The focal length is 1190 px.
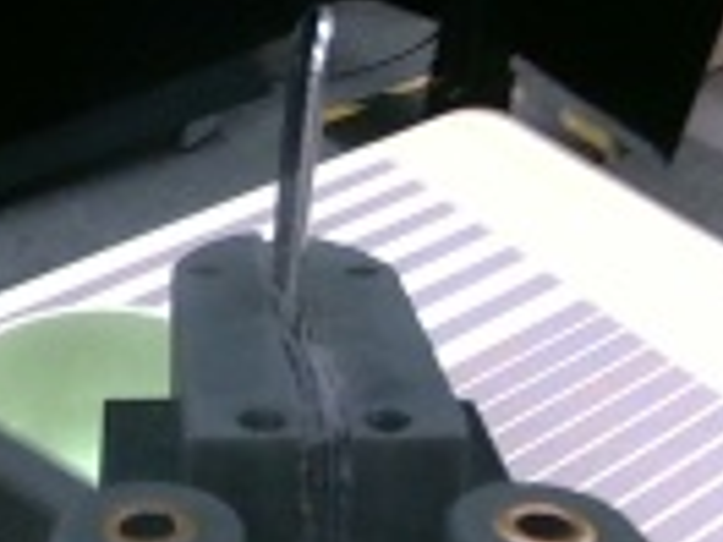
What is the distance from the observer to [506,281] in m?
0.550

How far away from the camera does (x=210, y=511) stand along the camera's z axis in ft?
0.238

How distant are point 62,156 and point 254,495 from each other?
62.76 inches

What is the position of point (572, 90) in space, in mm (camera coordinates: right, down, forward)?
(272, -242, 1653)

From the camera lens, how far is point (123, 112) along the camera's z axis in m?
1.649

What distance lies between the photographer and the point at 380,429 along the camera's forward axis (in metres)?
0.083

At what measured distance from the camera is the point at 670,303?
0.544m

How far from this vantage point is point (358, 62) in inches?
71.43

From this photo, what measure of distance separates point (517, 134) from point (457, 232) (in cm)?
9.5

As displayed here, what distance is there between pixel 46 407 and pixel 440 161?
0.281 m

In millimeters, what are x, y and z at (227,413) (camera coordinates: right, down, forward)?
(-10, 10, 84)

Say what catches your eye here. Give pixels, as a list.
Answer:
- metal handle (298, 128)

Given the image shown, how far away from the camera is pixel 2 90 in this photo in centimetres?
150.3

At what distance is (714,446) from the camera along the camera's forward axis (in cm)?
47.7

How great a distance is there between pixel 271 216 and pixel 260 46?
4.082ft

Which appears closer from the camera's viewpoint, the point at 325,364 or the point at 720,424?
the point at 325,364

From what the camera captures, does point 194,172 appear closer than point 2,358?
No

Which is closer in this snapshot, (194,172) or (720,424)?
(720,424)
